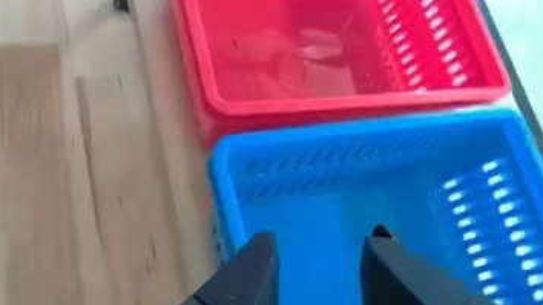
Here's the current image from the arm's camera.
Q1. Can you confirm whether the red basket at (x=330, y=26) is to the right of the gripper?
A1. yes

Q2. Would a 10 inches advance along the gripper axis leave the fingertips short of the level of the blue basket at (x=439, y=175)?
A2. no

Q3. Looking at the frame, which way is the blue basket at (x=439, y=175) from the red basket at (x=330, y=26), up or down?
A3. down

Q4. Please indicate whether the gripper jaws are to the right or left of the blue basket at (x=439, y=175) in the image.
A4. left

